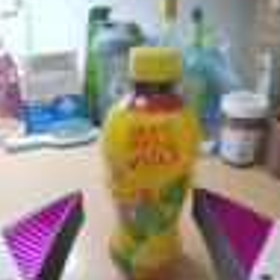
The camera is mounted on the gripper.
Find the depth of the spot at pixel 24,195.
331 millimeters.
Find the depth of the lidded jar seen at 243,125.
375 millimeters.
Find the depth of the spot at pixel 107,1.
614 millimeters.
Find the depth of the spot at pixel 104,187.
364 millimeters.
